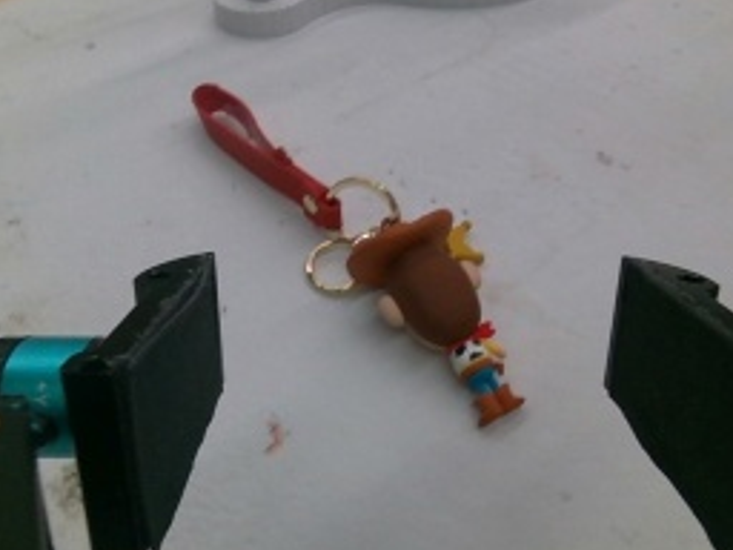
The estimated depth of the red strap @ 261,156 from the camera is 25.6 centimetres.
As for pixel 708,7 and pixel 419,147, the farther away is pixel 708,7.
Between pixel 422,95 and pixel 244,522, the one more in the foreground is pixel 244,522.
